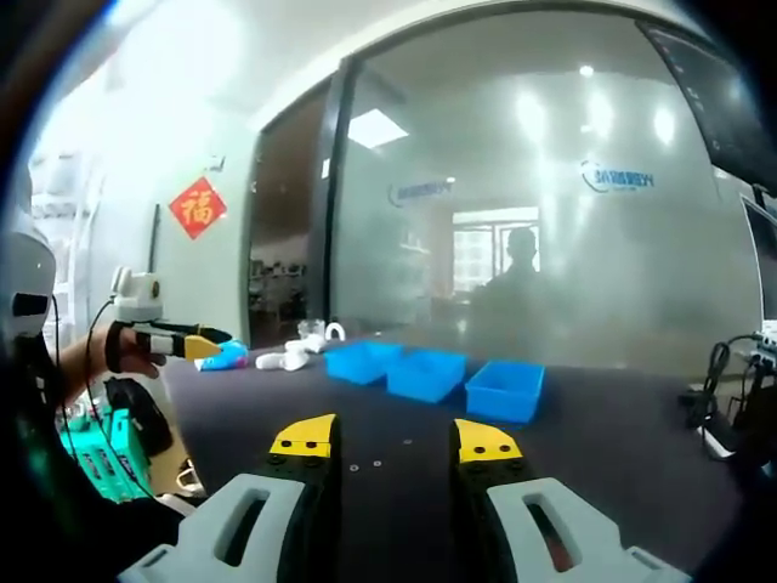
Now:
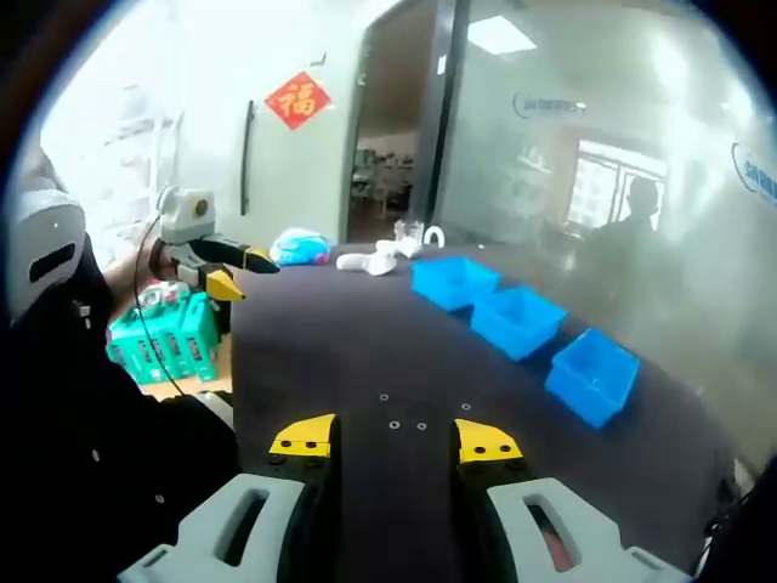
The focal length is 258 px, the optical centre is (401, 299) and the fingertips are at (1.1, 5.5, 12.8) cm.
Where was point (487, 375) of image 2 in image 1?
[415, 418]
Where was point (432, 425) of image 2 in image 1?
[387, 460]
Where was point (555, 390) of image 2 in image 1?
[477, 410]
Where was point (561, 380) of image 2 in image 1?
[479, 399]
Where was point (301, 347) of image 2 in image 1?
[248, 431]
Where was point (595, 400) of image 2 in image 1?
[516, 401]
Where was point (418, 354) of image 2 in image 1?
[351, 418]
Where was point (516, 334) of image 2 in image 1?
[430, 381]
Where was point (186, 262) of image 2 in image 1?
[158, 333]
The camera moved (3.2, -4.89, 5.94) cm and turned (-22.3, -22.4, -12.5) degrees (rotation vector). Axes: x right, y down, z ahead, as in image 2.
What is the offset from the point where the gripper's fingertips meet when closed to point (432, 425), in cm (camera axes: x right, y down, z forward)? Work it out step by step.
In image 1: (387, 460)
Lens distortion: too large to triangulate
Depth by eye ≈ 24.5 cm
Right of the camera ≈ 3.2 cm
Down from the camera ≈ 13.1 cm
From the fingertips = (right, down, depth) - fingertips = (3.2, 13.1, 24.5) - (1.1, 5.5, 12.8) = (2.1, 7.6, 11.7) cm
Between the fingers? no
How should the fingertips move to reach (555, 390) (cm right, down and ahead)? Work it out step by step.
In image 1: (477, 410)
Lens distortion: large, but it has little effect on this depth
Without the rotation = (477, 410) rotated by (22.3, 22.4, 12.5) degrees = (572, 339)
Disparity in y = 339 - 390 = -51 px
Pixels from centre = 339 - 299 = 40 px
Depth = (focal length * move down - pixels from centre * move ahead) / disparity = (258 * (-4.89) - 40 * 5.94) / (-51) = (-1261.62 - 237.6) / (-51) = -1499.22 / (-51) = 29.4 cm
Right of the camera ≈ 21.2 cm
Down from the camera ≈ 12.5 cm
From the fingertips = (right, down, depth) - fingertips = (21.2, 12.5, 29.4) - (1.1, 5.5, 12.8) = (20.1, 7.0, 16.6) cm
Between the fingers? no
